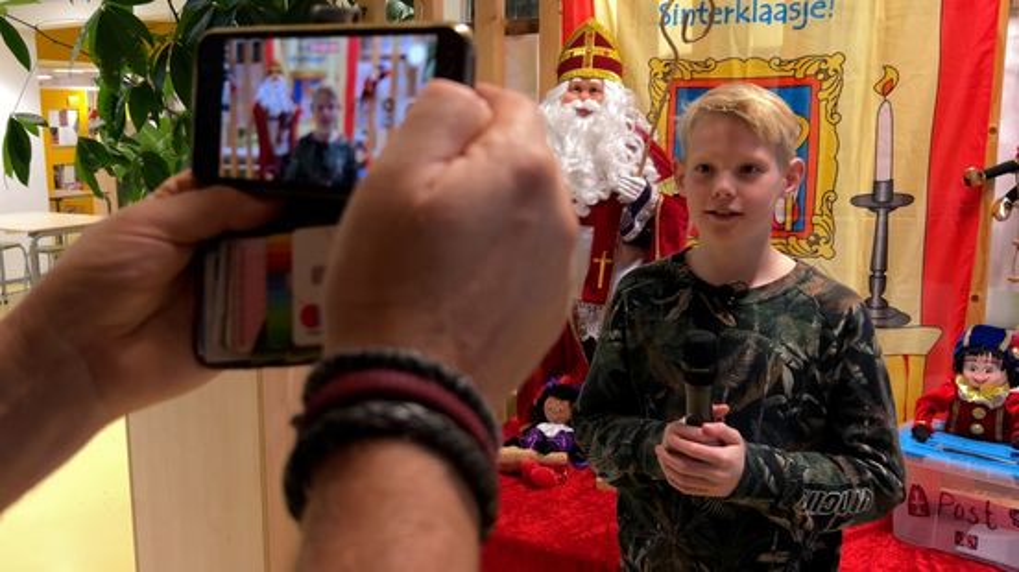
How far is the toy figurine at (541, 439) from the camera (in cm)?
246.9
